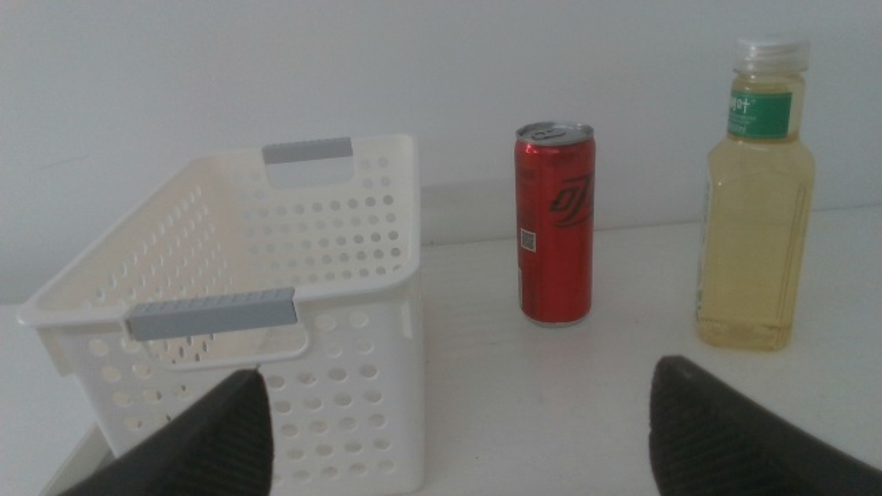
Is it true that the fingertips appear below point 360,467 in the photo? No.
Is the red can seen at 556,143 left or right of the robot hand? Right.
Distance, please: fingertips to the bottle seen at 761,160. 330 millimeters.
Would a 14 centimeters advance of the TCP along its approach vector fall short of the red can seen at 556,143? Yes.
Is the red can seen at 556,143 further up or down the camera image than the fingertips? Up.
